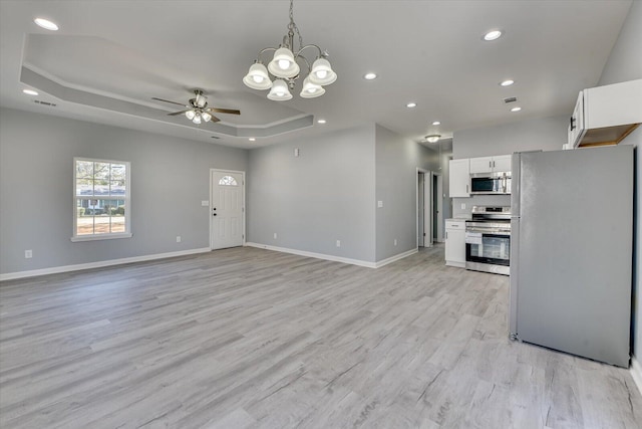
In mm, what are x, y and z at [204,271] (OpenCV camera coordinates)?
(-2114, 1034, 5020)

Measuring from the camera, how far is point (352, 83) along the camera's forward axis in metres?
3.47

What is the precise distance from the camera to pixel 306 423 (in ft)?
5.23

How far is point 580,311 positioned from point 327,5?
3.15 meters

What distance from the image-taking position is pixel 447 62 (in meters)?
2.96

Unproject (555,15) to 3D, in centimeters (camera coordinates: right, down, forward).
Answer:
(187, -159, 222)

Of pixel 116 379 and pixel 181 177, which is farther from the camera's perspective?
pixel 181 177

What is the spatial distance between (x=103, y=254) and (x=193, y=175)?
2.44 meters

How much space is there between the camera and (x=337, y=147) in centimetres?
579

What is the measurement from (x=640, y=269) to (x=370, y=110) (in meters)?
3.55

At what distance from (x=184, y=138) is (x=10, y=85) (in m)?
3.00

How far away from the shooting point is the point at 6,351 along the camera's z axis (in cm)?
237

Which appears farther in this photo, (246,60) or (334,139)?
(334,139)

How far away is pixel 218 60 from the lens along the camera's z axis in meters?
2.89

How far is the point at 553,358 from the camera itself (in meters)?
2.30

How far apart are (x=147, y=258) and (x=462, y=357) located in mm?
6140

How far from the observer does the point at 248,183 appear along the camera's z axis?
782 centimetres

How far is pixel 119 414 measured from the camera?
5.44 ft

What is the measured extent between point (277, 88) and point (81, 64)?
300 centimetres

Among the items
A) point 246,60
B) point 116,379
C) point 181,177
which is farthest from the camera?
point 181,177

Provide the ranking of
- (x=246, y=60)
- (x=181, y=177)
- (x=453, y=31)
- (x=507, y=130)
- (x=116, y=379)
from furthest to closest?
(x=181, y=177)
(x=507, y=130)
(x=246, y=60)
(x=453, y=31)
(x=116, y=379)

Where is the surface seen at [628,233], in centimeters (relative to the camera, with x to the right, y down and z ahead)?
(235, 15, 212)

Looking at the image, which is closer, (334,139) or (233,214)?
(334,139)
